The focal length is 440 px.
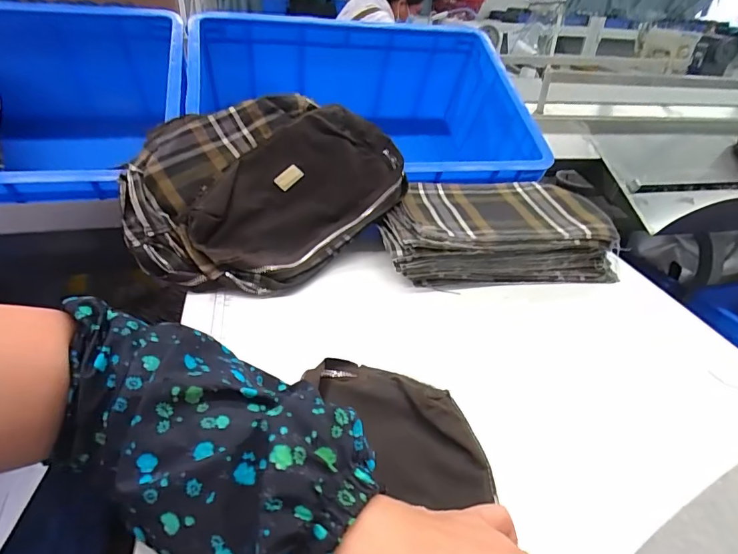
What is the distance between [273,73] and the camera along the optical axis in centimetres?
85.5

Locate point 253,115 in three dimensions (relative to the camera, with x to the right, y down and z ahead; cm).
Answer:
(-14.1, -19.6, 53.5)

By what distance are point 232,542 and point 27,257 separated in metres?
0.56

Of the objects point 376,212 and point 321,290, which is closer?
point 321,290

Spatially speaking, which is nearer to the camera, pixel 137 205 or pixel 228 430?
pixel 228 430

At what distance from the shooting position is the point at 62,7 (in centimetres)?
66.6

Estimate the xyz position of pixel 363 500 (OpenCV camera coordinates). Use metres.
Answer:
(-0.002, 0.103, 0.202)

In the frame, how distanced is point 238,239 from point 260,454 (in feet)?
1.09

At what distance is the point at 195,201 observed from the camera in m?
0.48

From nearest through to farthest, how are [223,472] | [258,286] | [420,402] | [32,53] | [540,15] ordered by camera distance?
[223,472]
[420,402]
[258,286]
[32,53]
[540,15]

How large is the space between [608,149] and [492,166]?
1.850 ft

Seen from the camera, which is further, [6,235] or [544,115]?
[544,115]

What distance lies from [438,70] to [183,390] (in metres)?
0.84

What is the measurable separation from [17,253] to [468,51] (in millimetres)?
795

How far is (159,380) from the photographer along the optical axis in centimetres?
24.4

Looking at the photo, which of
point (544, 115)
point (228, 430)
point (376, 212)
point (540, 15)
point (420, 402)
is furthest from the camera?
point (540, 15)

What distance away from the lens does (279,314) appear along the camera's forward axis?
0.48 m

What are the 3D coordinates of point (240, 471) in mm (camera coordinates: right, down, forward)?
(-60, 91, 206)

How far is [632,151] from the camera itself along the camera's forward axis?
3.429 feet

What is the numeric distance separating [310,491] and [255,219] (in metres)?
0.37

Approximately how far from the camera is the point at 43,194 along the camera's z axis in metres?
0.52

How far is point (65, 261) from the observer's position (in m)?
0.60

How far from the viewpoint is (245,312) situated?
18.45 inches
